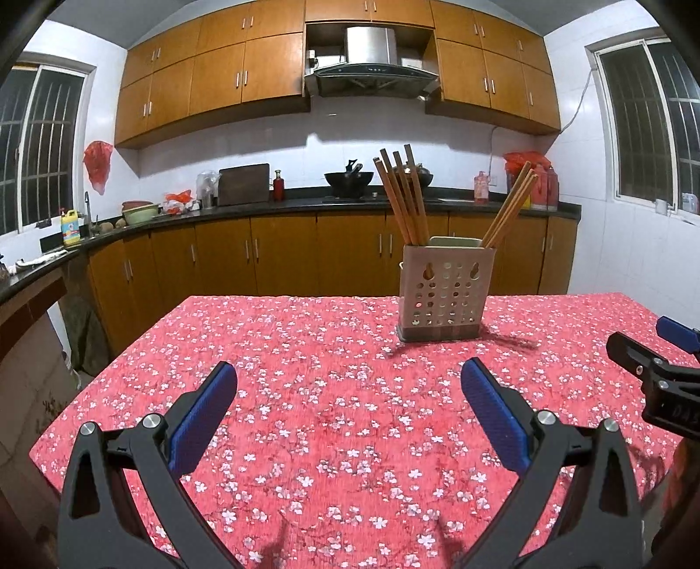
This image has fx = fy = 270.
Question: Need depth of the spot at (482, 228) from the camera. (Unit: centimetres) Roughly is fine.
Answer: About 147 cm from the camera.

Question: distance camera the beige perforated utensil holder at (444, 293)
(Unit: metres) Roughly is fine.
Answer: The depth is 0.36 m.

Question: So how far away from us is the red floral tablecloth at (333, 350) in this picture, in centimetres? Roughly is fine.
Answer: Roughly 36 cm.

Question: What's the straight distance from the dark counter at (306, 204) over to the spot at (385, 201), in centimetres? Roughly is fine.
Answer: Roughly 44 cm in a straight line.

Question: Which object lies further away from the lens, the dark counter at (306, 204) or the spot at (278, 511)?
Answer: The dark counter at (306, 204) sits farther back.

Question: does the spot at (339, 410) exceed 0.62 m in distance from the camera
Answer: No

